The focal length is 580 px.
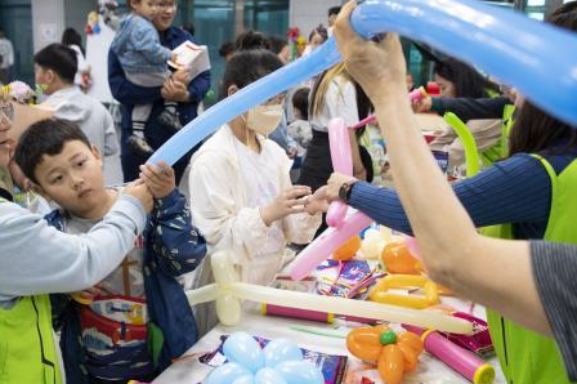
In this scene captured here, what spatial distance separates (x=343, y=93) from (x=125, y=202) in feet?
6.88

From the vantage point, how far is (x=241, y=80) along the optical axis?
85.5 inches

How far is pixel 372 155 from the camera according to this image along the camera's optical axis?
3594mm

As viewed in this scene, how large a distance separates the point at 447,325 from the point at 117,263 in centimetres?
92

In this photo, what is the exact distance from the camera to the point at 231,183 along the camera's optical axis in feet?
6.49

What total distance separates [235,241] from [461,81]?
208cm

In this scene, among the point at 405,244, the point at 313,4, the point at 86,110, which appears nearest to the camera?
the point at 405,244

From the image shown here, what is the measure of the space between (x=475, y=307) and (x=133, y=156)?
2.07 meters

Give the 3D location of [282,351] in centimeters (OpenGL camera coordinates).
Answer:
(-1, -29, -106)

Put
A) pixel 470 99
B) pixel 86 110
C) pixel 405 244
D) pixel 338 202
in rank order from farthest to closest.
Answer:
pixel 86 110 → pixel 470 99 → pixel 405 244 → pixel 338 202

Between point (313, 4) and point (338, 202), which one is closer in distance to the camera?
point (338, 202)

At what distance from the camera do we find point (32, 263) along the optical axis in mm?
1099

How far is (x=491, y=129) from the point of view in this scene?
3141mm

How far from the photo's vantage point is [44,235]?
1116 mm

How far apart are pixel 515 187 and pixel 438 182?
1.64ft

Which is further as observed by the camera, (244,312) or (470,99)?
(470,99)

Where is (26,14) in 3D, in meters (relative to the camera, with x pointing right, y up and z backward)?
(-5.94, 4.01, -12.67)

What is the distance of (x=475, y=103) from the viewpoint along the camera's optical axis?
275 cm

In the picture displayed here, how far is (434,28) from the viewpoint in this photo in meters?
0.64

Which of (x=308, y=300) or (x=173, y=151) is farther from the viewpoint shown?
(x=308, y=300)

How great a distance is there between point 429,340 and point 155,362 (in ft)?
2.44

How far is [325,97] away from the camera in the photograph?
10.5 ft

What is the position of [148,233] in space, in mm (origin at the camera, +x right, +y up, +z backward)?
(-371, -111, -1508)
